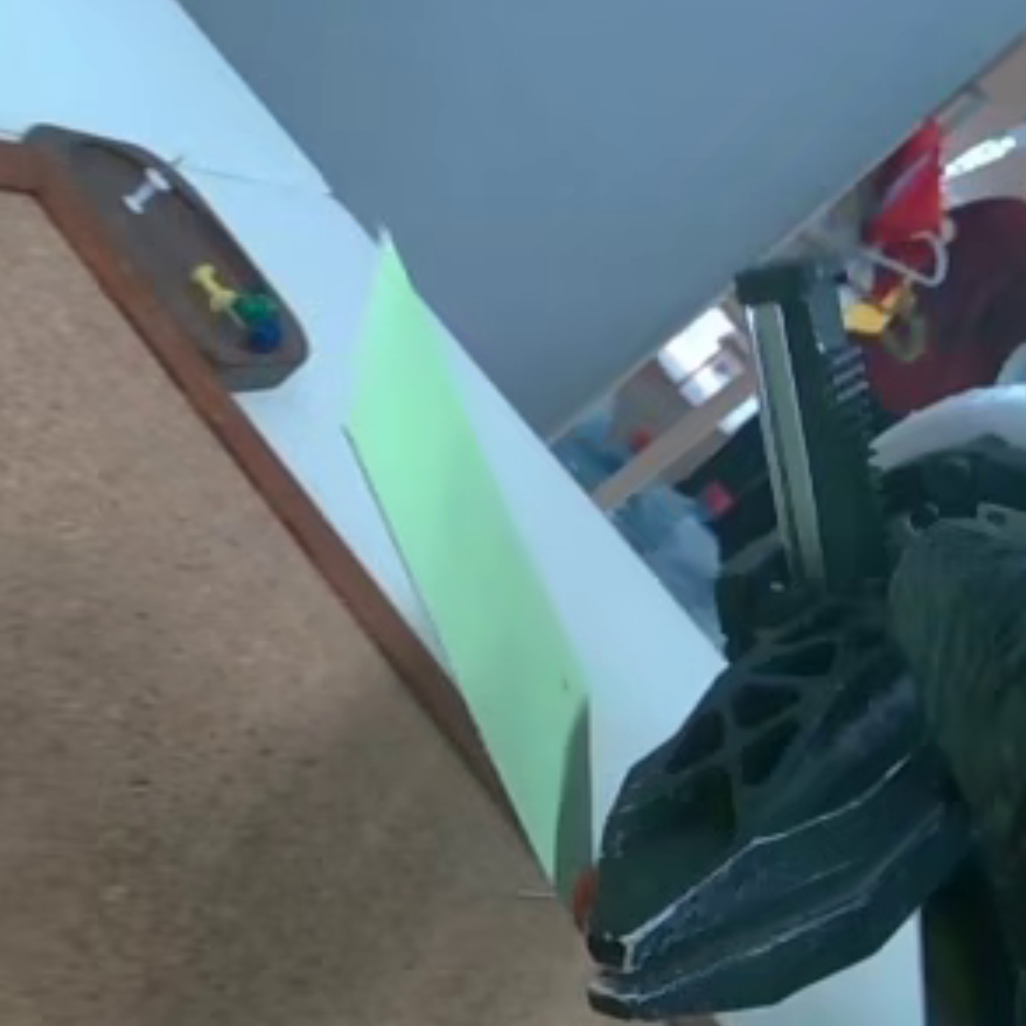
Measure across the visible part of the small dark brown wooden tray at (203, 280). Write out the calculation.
Real size ≈ 9.6 cm
Opposite edges: (85, 135), (282, 377)
Apparent size = √((282 - 85)² + (377 - 135)²) = 312 px
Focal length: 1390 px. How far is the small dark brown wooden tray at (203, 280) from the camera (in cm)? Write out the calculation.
Distance = focal length · real size / apparent size = 1390 · 9.6 / 312 = 42.8 cm
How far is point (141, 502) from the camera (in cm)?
28.1
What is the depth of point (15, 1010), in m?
0.169
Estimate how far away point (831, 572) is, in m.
0.176
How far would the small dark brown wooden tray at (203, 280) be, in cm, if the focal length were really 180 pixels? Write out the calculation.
Distance = focal length · real size / apparent size = 180 · 9.6 / 312 = 5.5 cm
